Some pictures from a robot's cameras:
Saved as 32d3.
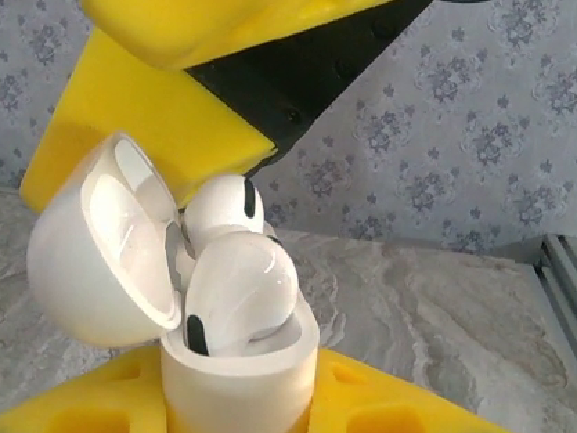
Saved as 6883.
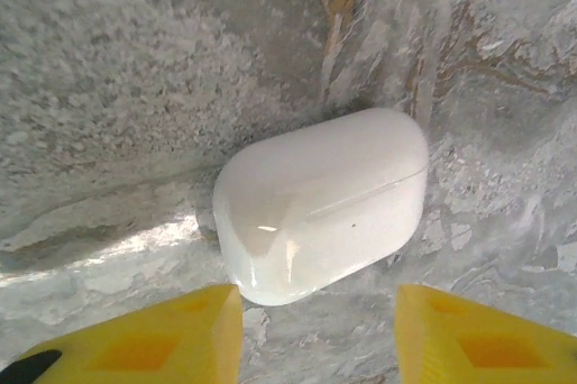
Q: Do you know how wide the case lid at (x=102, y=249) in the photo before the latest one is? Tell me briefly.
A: It measures about 0.7 in.
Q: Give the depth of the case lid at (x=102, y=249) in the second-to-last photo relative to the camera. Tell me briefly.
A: Roughly 2.4 in from the viewpoint.
